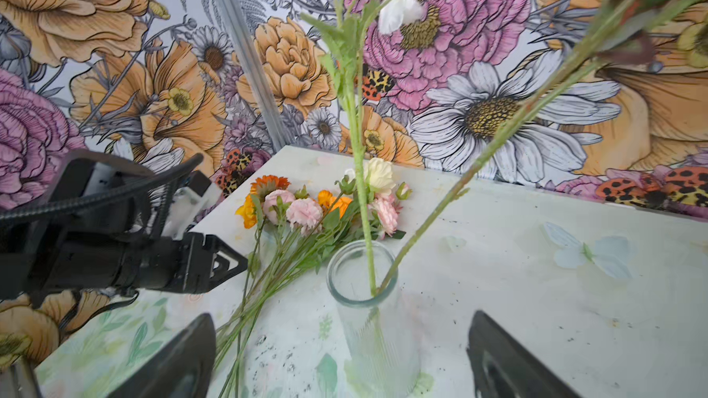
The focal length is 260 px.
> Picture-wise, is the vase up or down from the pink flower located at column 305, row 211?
Down
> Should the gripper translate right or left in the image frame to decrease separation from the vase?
Right
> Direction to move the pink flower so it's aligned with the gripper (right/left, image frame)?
Right
